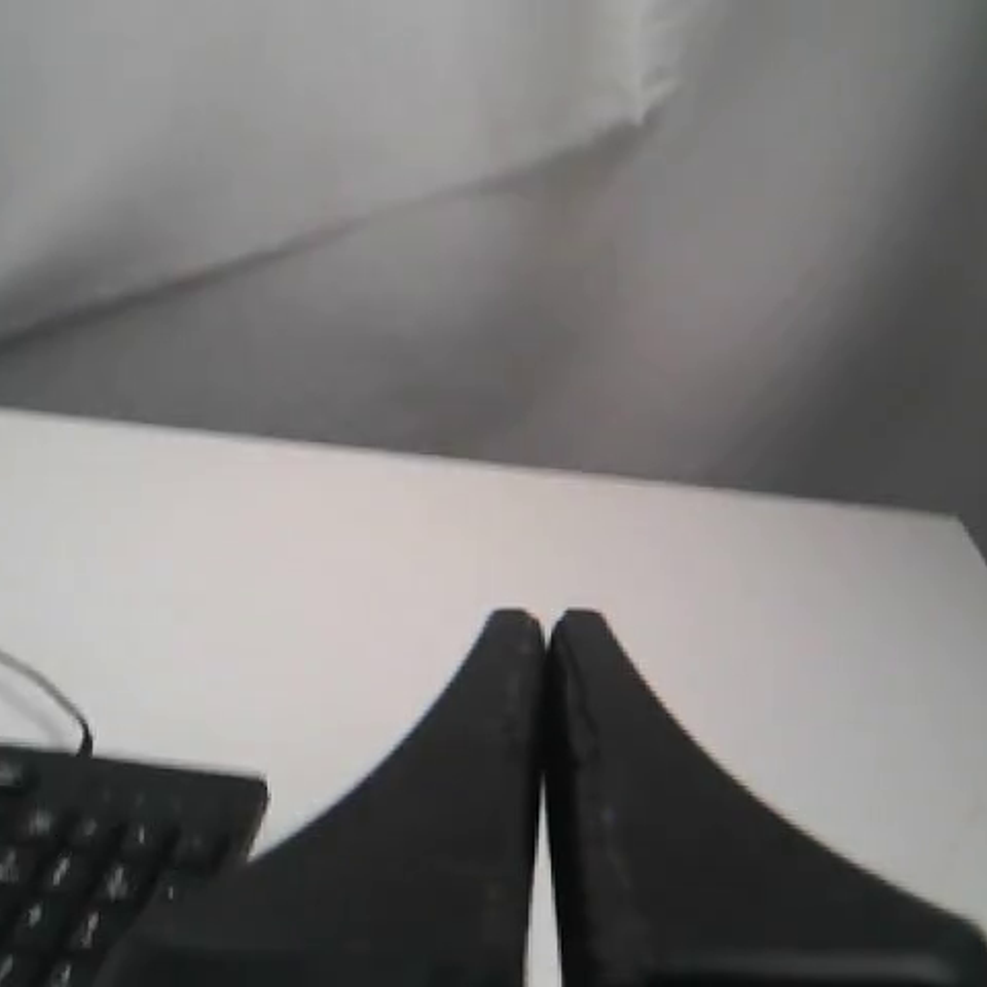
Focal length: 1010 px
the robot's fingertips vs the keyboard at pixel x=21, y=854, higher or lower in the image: Higher.
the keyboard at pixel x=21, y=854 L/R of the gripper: Left.
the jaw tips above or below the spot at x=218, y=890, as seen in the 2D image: Above.
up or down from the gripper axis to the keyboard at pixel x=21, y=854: Down.
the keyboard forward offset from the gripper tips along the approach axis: 19.1 cm.
